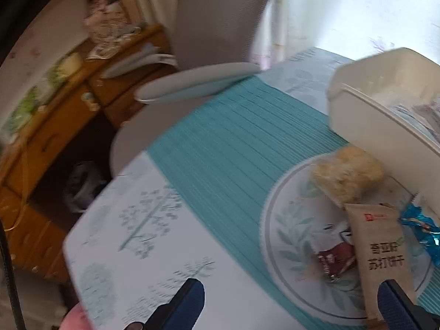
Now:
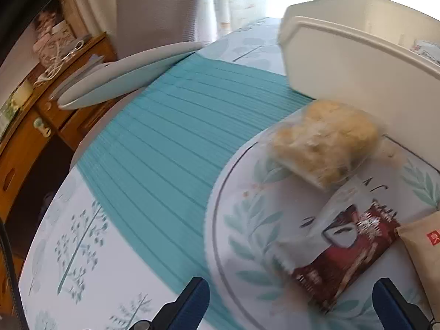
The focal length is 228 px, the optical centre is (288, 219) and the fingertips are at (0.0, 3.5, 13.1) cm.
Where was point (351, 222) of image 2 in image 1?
[357, 231]
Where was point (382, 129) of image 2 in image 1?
[388, 173]
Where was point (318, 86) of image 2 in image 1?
[350, 133]
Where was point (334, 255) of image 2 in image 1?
[344, 248]
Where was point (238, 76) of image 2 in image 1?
[290, 107]
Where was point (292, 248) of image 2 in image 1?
[318, 240]
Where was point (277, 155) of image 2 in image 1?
[315, 181]
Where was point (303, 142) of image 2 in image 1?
[334, 176]
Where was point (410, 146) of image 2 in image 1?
[406, 186]
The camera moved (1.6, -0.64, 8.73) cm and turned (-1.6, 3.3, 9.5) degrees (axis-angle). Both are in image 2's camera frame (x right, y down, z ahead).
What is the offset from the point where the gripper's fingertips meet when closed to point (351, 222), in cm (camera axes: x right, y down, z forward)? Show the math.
Match in image 1: (357, 231)
Lens distortion: small
Corrected for the turn = (357, 231) rotated by (1.6, -3.3, -9.5) degrees = (343, 214)
Shift in x = 343 - 351 = -8 px, too small to triangulate
Estimated depth: about 14.1 cm
Right of the camera = (x - centre x) * depth / focal length = (351 - 288) * 14.1 / 228 = 3.9 cm
Down from the camera = (y - centre y) * depth / focal length = (222 - 219) * 14.1 / 228 = 0.2 cm
Offset = (right, down, depth) - fingertips = (3.9, 0.2, 14.1) - (0.0, 3.5, 13.1) = (3.9, -3.3, 1.0) cm
Is that point where the fingertips would close? no
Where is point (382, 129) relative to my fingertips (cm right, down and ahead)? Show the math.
Match in image 1: (388, 173)
Lens distortion: too large to triangulate
Estimated depth: about 15.8 cm
Right of the camera: about 7.4 cm
Down from the camera: about -7.1 cm
Offset = (right, down, depth) - fingertips = (7.4, -7.1, 15.8) - (0.0, 3.5, 13.1) = (7.4, -10.6, 2.7) cm
Is that point where the fingertips would close? no
